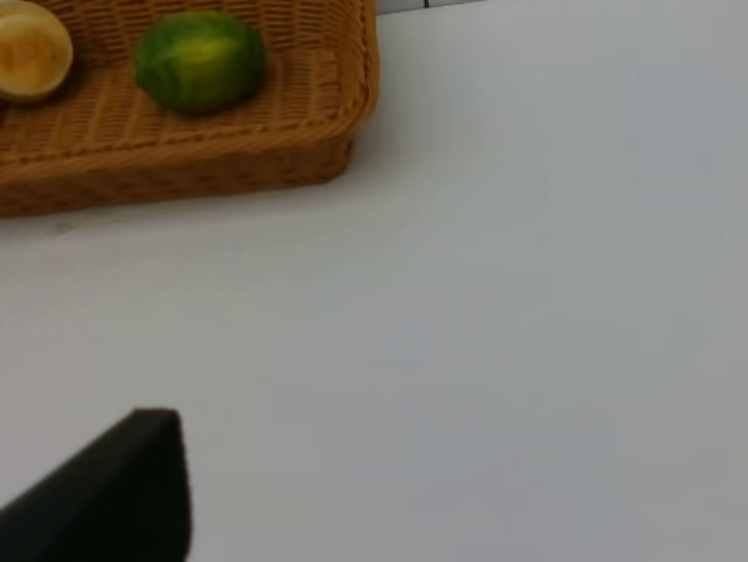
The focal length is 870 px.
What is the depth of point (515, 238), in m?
0.50
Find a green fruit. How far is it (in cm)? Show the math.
Position in the image: (201, 59)
Edge pixels: (133, 63), (265, 63)
Size in pixels = 265 − 133 = 132 px
Real size ≈ 8.2 cm
Distance from the camera = focal length × real size ÷ size in pixels = 870 × 8.2 ÷ 132 = 54.0 cm
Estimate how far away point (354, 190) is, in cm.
53.7
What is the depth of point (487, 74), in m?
0.61
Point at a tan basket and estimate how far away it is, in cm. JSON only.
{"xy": [213, 156], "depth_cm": 48.6}
